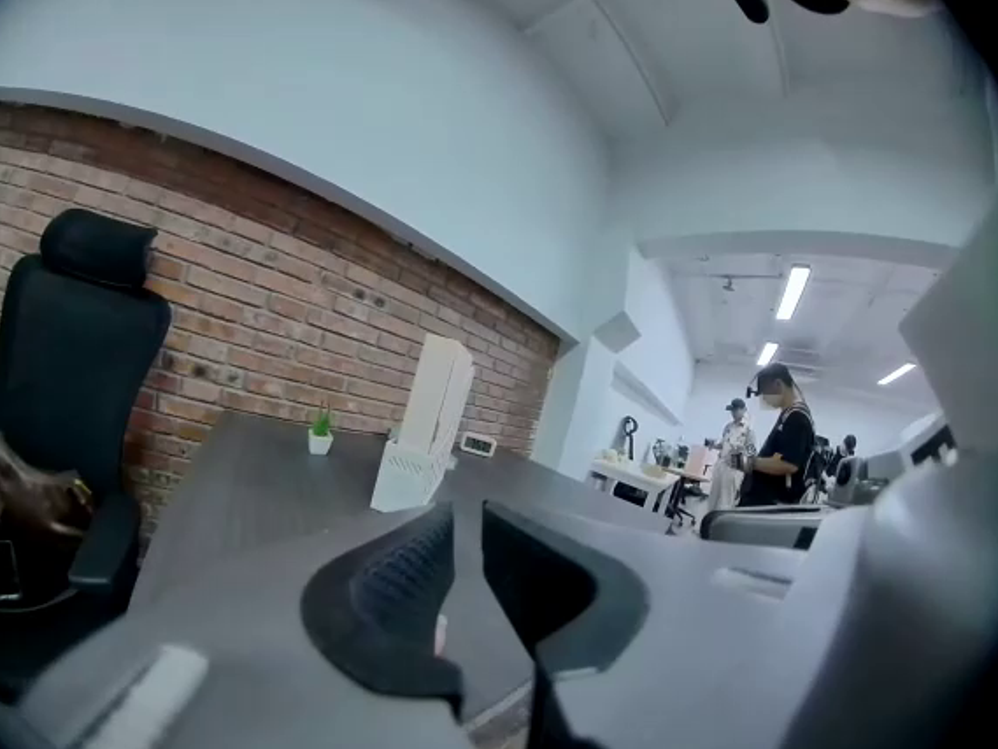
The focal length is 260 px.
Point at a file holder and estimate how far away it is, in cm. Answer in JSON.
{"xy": [427, 425], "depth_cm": 43.1}
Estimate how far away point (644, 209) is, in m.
1.36
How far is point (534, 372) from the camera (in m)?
1.40
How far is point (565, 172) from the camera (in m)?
1.18
